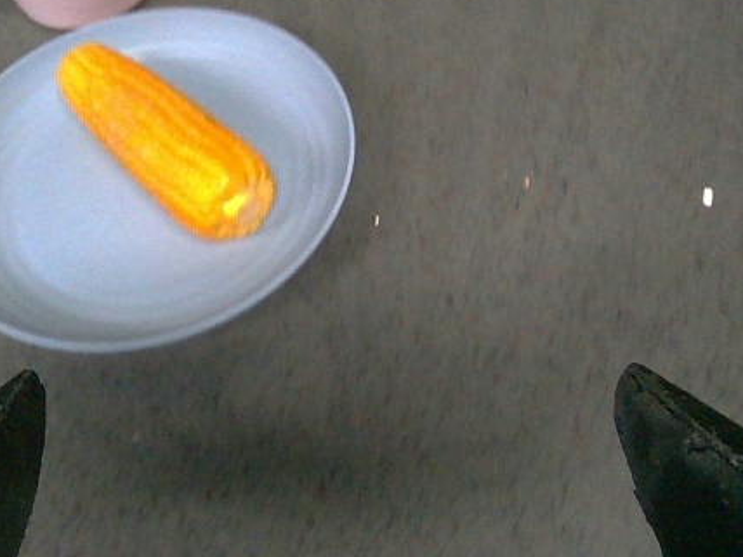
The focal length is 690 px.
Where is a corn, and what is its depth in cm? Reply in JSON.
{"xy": [207, 176], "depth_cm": 31.6}
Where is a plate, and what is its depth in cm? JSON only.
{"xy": [49, 242], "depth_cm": 35.7}
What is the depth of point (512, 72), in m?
0.399
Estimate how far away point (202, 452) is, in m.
0.289
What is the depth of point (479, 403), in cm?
28.8
